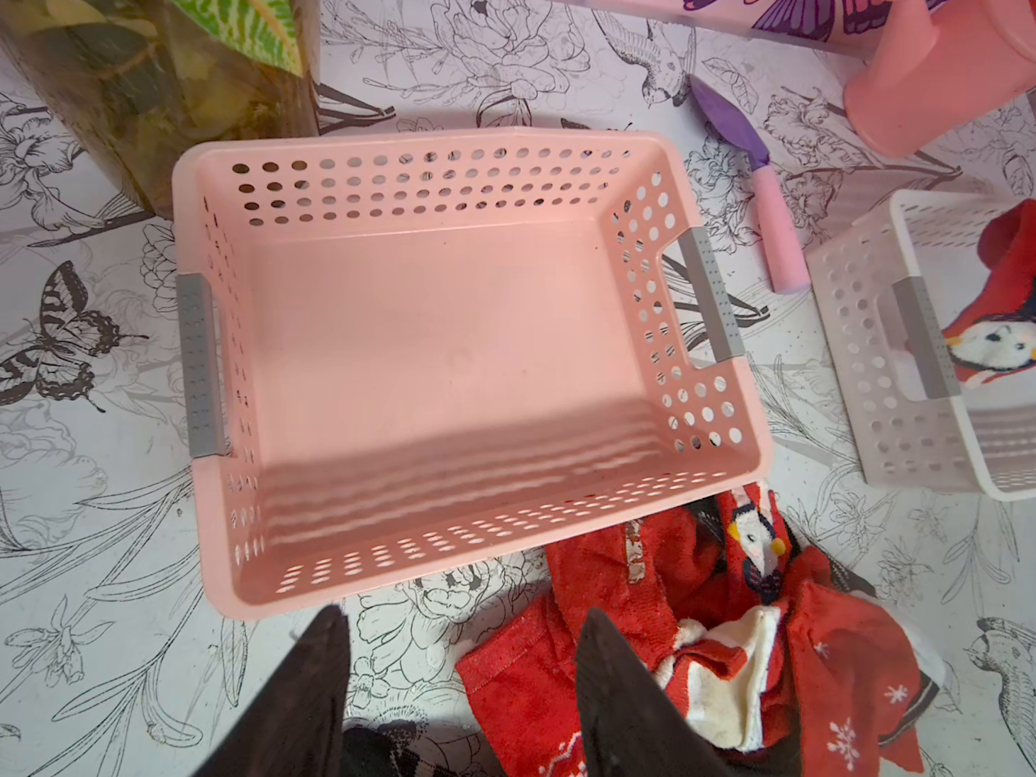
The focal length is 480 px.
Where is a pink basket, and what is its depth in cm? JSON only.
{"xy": [435, 351], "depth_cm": 31.9}
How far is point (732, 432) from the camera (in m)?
0.285
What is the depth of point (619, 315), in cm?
35.9
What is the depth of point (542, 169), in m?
0.310
